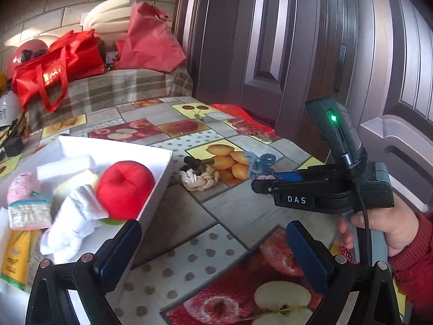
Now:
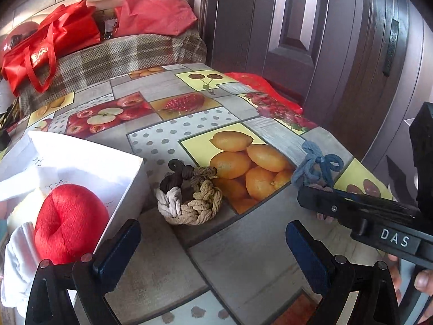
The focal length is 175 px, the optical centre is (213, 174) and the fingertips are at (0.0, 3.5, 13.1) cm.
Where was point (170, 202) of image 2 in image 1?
[190, 175]
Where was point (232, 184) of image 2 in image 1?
[223, 172]
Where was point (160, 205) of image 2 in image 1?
[183, 177]
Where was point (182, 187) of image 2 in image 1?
[194, 170]
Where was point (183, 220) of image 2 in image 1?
[198, 184]
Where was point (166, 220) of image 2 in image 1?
[186, 188]
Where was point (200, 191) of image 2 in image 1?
[206, 170]
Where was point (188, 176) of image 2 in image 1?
[197, 164]
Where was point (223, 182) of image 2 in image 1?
[218, 170]
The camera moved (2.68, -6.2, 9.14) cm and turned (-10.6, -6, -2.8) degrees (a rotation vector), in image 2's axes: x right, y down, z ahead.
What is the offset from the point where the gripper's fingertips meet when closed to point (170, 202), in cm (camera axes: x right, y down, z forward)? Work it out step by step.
Same point in image 1: (190, 175)
Lens distortion: small
Without the rotation = (190, 175) rotated by (10.6, 6, 2.8) degrees = (209, 142)
Shift in y = 142 − 202 = -60 px
Pixels from centre = 142 − 174 = -32 px
Depth = (focal length × move down − pixels from centre × move ahead) ÷ shift = (175 × (-6.2) − (-32) × 9.14) ÷ (-60) = (-1085 − (-292.48)) ÷ (-60) = -792.52 ÷ (-60) = 13.2 cm
Right of the camera = (x − centre x) × depth ÷ focal length = (170 − 213) × 13.2 ÷ 175 = -3.2 cm
Down from the camera = (y − centre y) × depth ÷ focal length = (202 − 174) × 13.2 ÷ 175 = 2.1 cm
Offset = (right, down, depth) − fingertips = (-3.2, 2.1, 13.2) − (0.0, 3.5, 13.1) = (-3.2, -1.4, 0.1) cm
Between the fingers? maybe
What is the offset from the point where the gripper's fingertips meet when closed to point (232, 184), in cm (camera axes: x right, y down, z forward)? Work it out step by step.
Same point in image 1: (223, 172)
Lens distortion: small
Without the rotation = (223, 172) rotated by (10.6, 6, 2.8) degrees = (243, 140)
Shift in y = 140 − 184 = -44 px
Pixels from centre = 140 − 174 = -34 px
Depth = (focal length × move down − pixels from centre × move ahead) ÷ shift = (175 × (-6.2) − (-34) × 9.14) ÷ (-44) = (-1085 − (-310.76)) ÷ (-44) = -774.24 ÷ (-44) = 17.6 cm
Right of the camera = (x − centre x) × depth ÷ focal length = (232 − 213) × 17.6 ÷ 175 = 1.9 cm
Down from the camera = (y − centre y) × depth ÷ focal length = (184 − 174) × 17.6 ÷ 175 = 1.0 cm
Offset = (right, down, depth) − fingertips = (1.9, 1.0, 17.6) − (0.0, 3.5, 13.1) = (1.9, -2.5, 4.5) cm
Between the fingers? no
